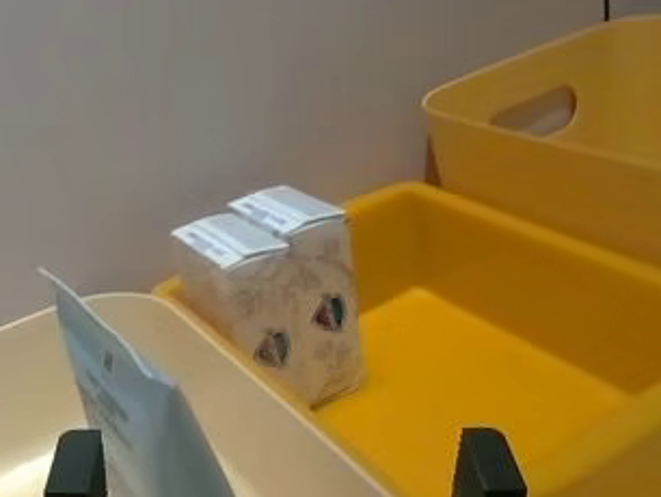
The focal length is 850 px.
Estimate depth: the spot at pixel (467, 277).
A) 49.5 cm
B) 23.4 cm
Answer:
A) 49.5 cm
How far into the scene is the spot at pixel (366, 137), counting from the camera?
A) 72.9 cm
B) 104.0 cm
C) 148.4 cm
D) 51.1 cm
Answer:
D) 51.1 cm
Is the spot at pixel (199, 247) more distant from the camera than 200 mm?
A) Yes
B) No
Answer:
A) Yes
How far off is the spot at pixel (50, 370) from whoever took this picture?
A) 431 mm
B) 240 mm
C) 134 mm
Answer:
A) 431 mm
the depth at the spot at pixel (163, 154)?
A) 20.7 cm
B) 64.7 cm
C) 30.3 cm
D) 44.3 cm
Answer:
D) 44.3 cm
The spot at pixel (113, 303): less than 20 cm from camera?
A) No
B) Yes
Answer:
A) No
